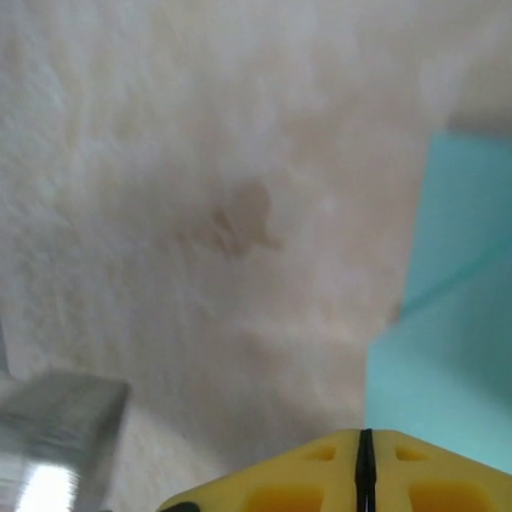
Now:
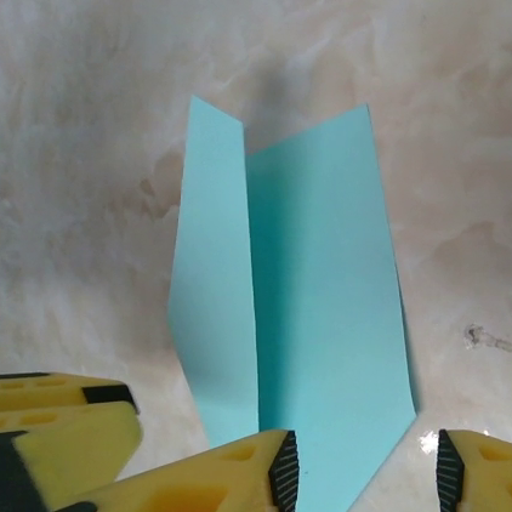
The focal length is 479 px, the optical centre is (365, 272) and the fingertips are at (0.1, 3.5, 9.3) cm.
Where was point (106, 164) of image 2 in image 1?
[172, 187]
